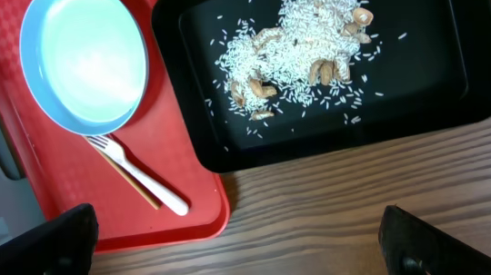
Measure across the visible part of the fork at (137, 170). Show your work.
Physical size ~ 15.6 cm
Opposite edges: (95, 136), (187, 211)
Size in the image = sqrt((187 - 95)**2 + (211 - 136)**2) = 119 px
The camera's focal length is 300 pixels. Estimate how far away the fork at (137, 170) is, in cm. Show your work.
Distance from the camera = focal length * physical size / size in the image = 300 * 15.6 / 119 = 39.3 cm
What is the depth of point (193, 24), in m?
0.318
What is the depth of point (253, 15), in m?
0.297
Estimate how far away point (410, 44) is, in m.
0.263
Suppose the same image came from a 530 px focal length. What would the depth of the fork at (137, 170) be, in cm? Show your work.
Distance from the camera = focal length * physical size / size in the image = 530 * 15.6 / 119 = 69.5 cm
